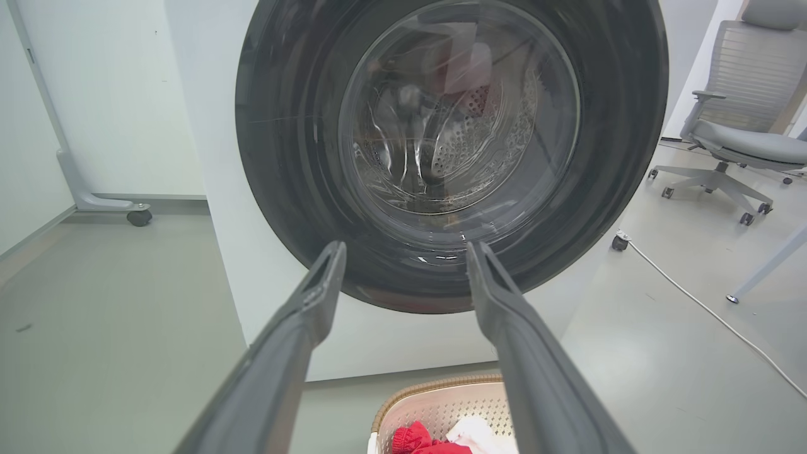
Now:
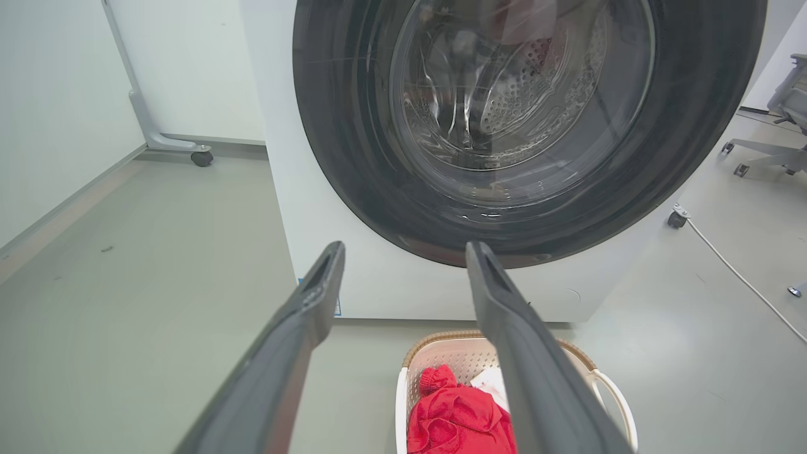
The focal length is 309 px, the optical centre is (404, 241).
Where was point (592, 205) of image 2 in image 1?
[544, 240]
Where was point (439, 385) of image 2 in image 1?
[413, 446]
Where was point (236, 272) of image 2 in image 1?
[179, 342]
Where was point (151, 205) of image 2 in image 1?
[79, 272]
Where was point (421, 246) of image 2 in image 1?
[383, 296]
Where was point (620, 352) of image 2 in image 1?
[589, 380]
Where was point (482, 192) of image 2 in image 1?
[438, 236]
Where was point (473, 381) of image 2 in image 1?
[448, 434]
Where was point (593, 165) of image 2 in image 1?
[539, 202]
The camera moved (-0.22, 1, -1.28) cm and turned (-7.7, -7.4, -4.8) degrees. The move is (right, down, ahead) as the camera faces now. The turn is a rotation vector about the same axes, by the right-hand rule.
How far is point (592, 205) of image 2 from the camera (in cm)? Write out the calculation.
Match in image 1: (544, 240)
Lens distortion: small
Corrected for the turn = (544, 240) rotated by (7.7, 7.4, 4.8) degrees = (598, 211)
Parallax in x = 598 − 592 = 6 px, too small to triangulate
Depth by eye ≈ 43.4 cm
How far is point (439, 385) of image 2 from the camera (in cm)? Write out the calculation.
Match in image 1: (413, 446)
Lens distortion: small
Corrected for the turn = (413, 446) rotated by (7.7, 7.4, 4.8) degrees = (437, 394)
Parallax in y = 394 − 385 = 9 px, too small to triangulate
Depth by eye ≈ 46.9 cm
